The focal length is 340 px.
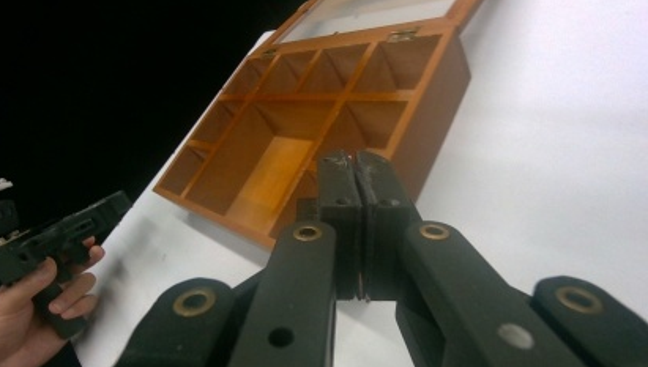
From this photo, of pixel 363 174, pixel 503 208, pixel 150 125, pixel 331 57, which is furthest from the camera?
pixel 150 125

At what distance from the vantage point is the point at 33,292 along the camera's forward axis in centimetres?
30.5

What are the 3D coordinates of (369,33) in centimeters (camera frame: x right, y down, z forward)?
(4.0, -13.2, 29.9)

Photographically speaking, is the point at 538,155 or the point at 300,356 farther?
the point at 538,155

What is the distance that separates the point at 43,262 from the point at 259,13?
1.190m

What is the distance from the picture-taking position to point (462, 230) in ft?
0.698

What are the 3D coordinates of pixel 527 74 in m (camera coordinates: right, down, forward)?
(0.150, -0.080, 0.251)

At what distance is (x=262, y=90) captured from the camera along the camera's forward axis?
0.354 meters

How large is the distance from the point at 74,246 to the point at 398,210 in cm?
38.7

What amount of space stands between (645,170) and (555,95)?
0.245ft

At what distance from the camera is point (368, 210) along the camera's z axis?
3.40 inches

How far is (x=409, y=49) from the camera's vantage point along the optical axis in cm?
27.2

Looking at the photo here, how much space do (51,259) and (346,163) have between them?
0.334 m

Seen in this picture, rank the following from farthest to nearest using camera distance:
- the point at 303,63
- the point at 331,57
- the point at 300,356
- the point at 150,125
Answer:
the point at 150,125 > the point at 303,63 > the point at 331,57 > the point at 300,356

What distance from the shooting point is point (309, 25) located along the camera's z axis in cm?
48.5

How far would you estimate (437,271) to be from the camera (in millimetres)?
64

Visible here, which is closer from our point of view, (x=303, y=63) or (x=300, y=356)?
(x=300, y=356)

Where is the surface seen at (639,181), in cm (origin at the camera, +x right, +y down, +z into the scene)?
(16.6, -0.1, 17.8)

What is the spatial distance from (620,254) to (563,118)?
0.305 ft

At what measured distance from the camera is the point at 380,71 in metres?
0.290

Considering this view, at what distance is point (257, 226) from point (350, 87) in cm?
14.6

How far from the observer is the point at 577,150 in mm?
203
